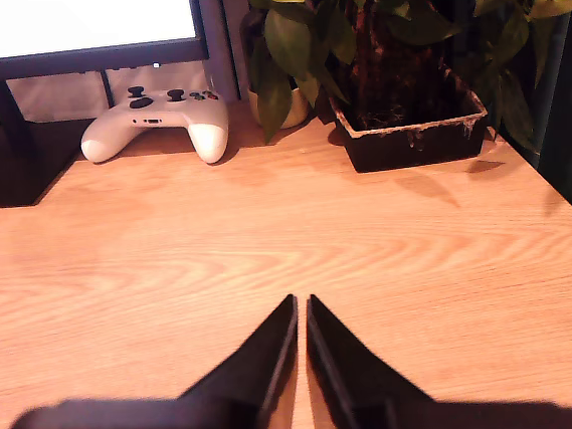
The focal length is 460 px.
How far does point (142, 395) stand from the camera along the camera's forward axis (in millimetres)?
257

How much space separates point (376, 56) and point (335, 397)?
1.333 feet

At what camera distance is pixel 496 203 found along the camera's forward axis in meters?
0.359

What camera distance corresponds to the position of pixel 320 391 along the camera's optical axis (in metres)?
0.101

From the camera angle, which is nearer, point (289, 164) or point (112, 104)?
point (289, 164)

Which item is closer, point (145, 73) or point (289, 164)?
point (289, 164)

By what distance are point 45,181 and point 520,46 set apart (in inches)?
17.28

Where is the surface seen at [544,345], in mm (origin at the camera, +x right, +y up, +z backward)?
(143, -72, -252)

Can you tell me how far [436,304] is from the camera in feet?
0.931

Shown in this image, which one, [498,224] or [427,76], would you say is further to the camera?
[427,76]

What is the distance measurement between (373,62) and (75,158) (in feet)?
1.090

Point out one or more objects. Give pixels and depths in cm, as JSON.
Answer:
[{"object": "potted plant", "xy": [408, 134], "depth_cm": 39.4}, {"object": "white game controller", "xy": [156, 120], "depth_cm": 47.5}]

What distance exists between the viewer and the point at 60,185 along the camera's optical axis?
1.520 feet

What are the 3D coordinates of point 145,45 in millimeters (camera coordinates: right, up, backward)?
(-116, 140, -381)

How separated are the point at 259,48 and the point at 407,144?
175 mm

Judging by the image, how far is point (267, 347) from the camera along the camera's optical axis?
9.8cm

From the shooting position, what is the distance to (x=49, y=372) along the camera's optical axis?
0.909 feet

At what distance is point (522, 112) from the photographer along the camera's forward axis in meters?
0.458
